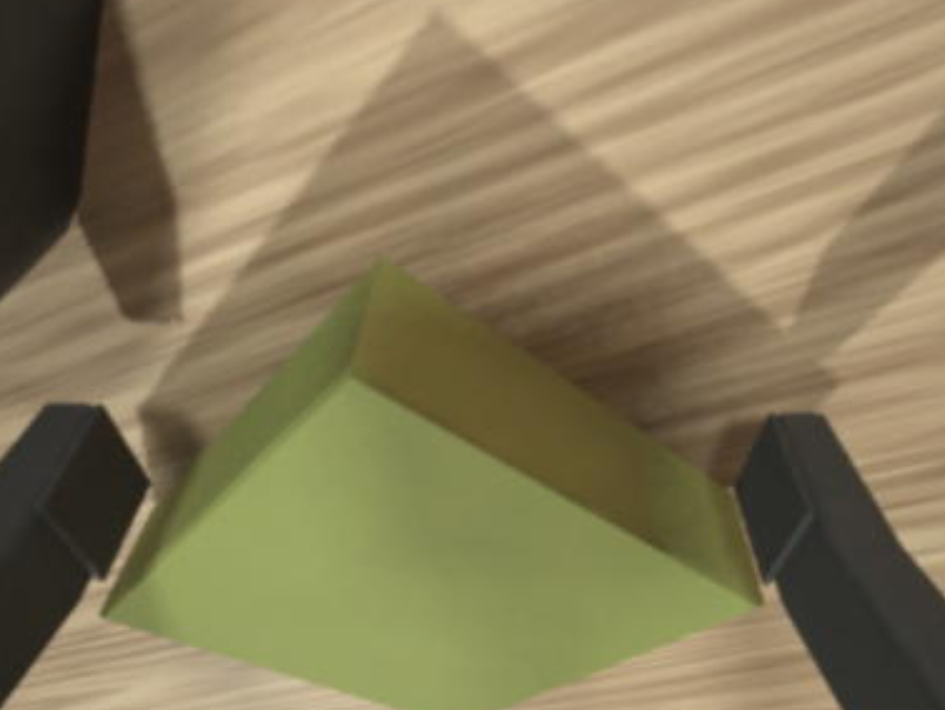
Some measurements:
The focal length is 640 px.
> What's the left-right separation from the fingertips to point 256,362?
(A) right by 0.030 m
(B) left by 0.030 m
B
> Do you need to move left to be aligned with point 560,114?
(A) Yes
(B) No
B
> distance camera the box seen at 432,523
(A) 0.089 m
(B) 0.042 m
A
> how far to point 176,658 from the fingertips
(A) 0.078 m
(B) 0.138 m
B
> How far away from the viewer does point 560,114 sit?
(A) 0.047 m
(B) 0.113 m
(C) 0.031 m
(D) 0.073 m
D
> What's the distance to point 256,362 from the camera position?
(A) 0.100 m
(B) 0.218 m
A
